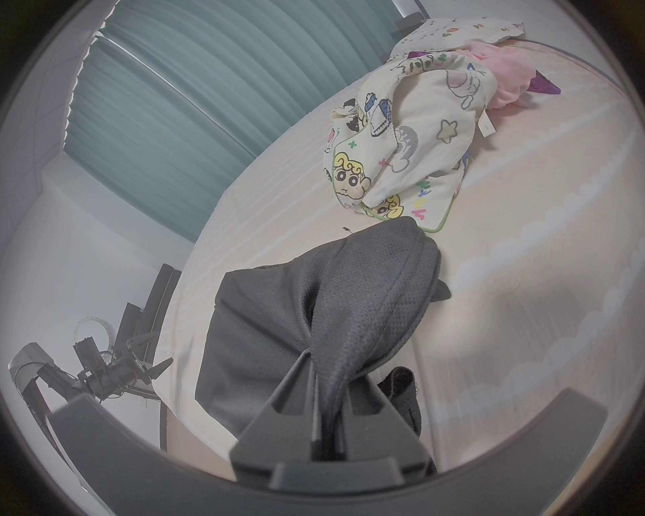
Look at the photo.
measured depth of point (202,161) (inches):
52.1
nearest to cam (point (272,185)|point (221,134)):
point (272,185)
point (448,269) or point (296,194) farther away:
point (296,194)
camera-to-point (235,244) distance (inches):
15.9
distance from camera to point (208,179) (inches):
58.4
